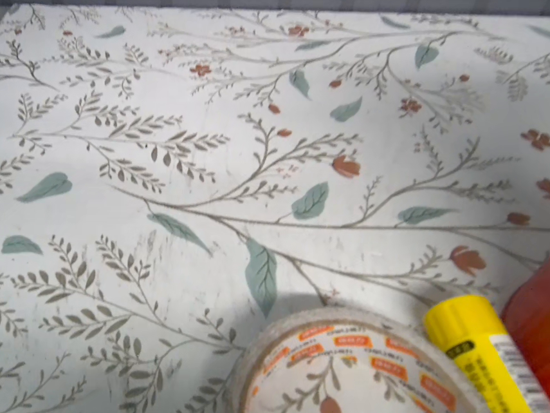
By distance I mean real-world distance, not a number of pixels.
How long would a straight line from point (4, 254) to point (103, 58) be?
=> Roughly 17.5 cm.
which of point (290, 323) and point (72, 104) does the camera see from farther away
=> Point (72, 104).
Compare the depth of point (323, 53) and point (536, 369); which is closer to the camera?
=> Point (536, 369).
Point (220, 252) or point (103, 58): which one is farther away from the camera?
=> Point (103, 58).
